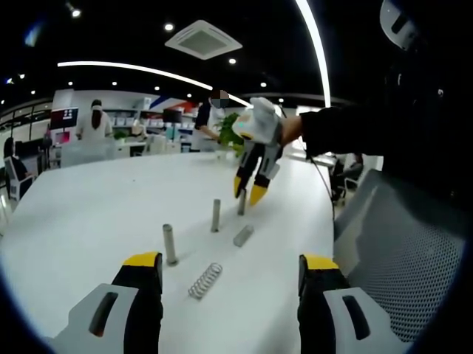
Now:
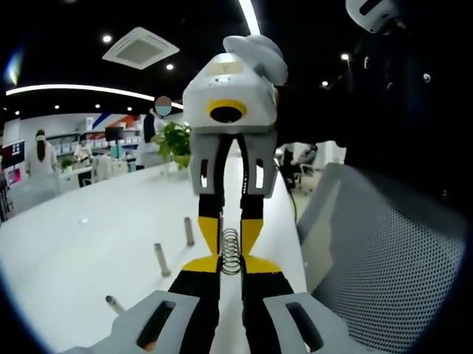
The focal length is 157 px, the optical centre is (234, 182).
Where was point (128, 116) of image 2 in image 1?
[187, 103]
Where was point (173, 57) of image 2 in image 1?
[236, 52]
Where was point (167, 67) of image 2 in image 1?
[230, 61]
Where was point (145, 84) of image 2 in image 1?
[206, 74]
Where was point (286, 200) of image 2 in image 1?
[328, 203]
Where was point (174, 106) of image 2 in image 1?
[233, 99]
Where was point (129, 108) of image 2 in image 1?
[189, 95]
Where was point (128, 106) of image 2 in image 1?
[188, 93]
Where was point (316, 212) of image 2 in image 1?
[352, 212]
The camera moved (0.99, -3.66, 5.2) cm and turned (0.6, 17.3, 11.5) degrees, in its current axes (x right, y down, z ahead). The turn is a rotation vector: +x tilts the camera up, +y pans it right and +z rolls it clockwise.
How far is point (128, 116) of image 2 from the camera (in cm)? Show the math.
Same point in image 1: (187, 103)
Lens distortion: too large to triangulate
Depth ≈ 410.2 cm
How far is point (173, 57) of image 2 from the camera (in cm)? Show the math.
Same point in image 1: (236, 52)
Lens distortion: too large to triangulate
Depth ≈ 232.8 cm
